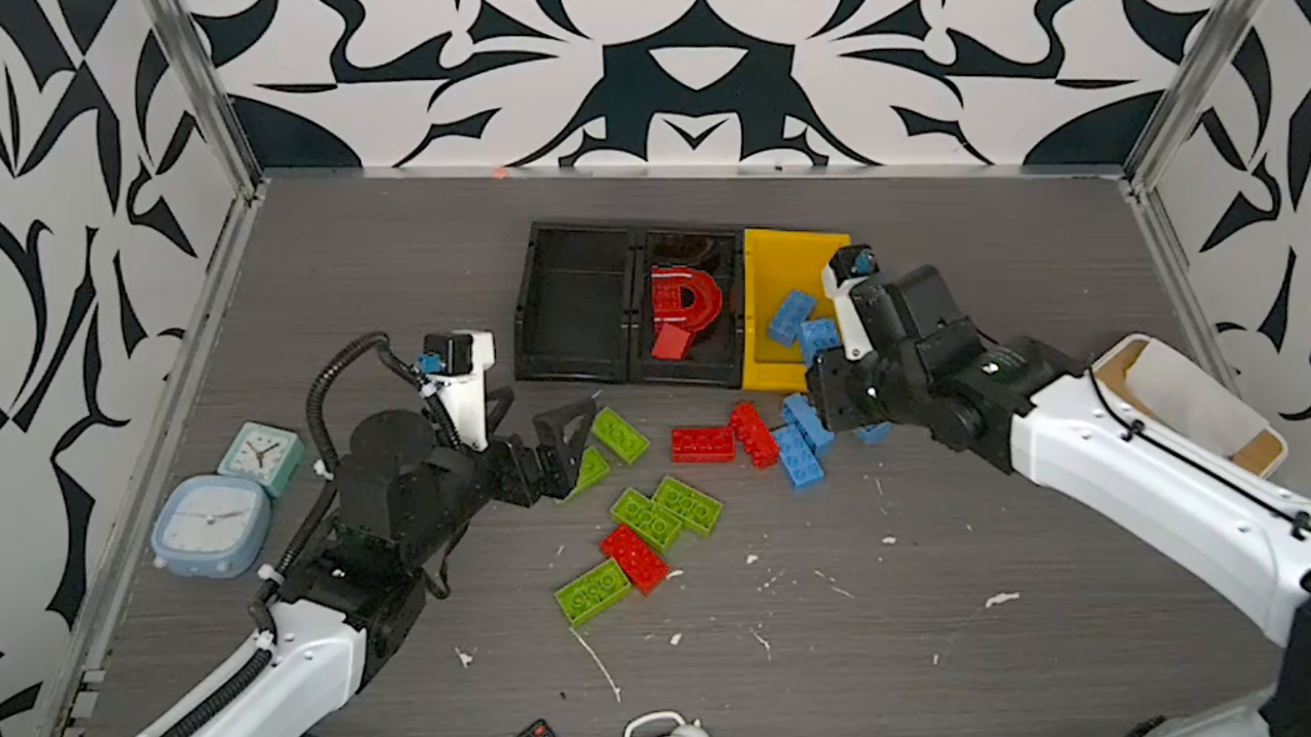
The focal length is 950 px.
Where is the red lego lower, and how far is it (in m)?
(646, 570), 0.898 m
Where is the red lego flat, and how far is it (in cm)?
(691, 445), 97.7 cm
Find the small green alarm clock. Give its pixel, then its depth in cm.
(250, 454), 95.3 cm
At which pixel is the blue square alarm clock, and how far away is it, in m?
(204, 526), 0.895 m
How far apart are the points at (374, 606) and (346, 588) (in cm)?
2.8
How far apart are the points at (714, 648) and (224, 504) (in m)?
0.488
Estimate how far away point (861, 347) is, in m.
0.780
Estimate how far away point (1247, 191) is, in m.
1.089
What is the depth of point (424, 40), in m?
1.125
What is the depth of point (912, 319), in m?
0.656
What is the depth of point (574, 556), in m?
0.917
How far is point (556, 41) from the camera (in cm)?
114.5
